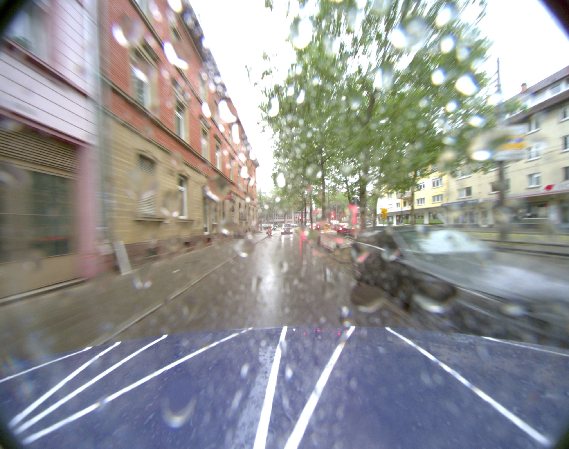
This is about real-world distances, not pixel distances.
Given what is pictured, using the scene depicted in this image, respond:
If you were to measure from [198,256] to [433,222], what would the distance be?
38.3 metres

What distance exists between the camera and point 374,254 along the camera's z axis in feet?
14.2

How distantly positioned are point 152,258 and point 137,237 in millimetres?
1275

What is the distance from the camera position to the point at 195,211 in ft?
36.1

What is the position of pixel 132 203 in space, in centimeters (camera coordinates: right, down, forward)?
(-494, -75, 644)

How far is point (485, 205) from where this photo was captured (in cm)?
2502

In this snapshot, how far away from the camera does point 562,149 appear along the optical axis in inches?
709

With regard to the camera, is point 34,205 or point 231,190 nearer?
point 34,205

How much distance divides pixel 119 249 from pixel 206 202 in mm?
7793

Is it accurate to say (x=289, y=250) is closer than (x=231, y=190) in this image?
Yes

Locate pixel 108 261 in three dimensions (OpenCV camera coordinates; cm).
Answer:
(-485, 95, 547)

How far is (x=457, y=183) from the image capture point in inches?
1141

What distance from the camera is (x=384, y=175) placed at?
280 inches

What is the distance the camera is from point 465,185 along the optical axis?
90.6 ft

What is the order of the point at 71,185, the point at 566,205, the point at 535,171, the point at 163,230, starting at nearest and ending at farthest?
the point at 71,185, the point at 163,230, the point at 566,205, the point at 535,171

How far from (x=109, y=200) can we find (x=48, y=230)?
4.53 feet

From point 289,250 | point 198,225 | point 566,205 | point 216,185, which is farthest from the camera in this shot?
point 566,205

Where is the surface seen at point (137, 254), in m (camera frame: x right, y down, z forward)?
(-4.86, 0.92, 6.58)

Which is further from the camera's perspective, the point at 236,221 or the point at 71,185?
the point at 236,221

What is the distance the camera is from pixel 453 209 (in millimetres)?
29728

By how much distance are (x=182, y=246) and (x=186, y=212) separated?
174 cm

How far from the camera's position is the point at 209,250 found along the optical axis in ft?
39.2

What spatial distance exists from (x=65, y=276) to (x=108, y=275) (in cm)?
89
